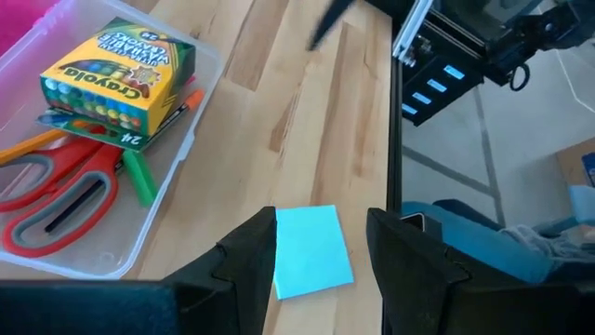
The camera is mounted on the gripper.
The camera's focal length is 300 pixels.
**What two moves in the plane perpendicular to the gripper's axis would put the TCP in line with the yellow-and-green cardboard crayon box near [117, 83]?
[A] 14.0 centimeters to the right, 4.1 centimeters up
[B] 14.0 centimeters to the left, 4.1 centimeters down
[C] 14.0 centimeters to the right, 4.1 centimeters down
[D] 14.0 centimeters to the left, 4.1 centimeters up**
[D]

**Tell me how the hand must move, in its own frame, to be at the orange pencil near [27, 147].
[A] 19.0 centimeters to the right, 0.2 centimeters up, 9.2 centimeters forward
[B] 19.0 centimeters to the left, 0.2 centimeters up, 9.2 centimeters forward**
[B]

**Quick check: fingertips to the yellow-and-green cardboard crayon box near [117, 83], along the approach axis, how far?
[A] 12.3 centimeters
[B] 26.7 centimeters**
[A]

